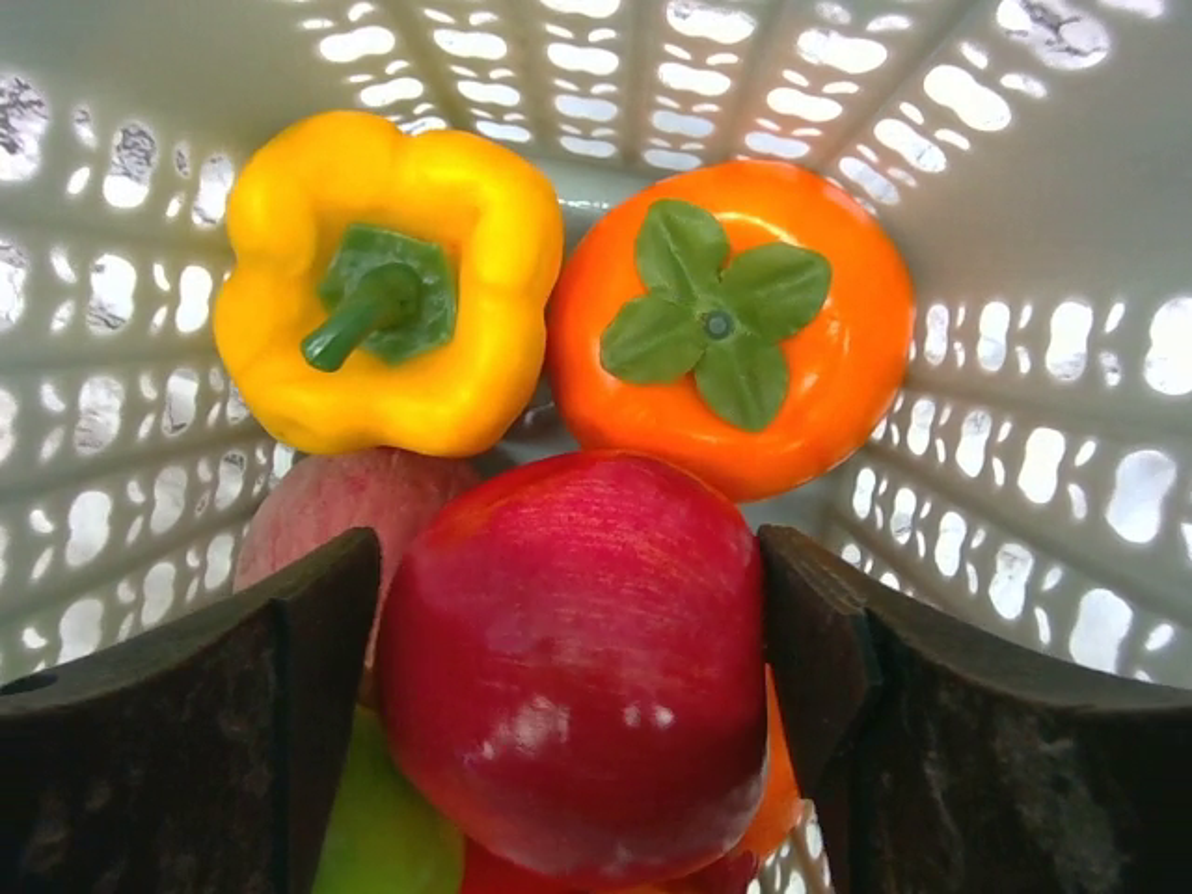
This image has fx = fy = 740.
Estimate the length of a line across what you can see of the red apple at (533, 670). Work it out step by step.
Actual span ≈ 6.4 cm
Opposite edges: (379, 670), (764, 670)
Span in pixels = 764 - 379 = 385 px
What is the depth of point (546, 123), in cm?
17.1
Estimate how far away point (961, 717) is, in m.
0.068
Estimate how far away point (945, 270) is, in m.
0.158
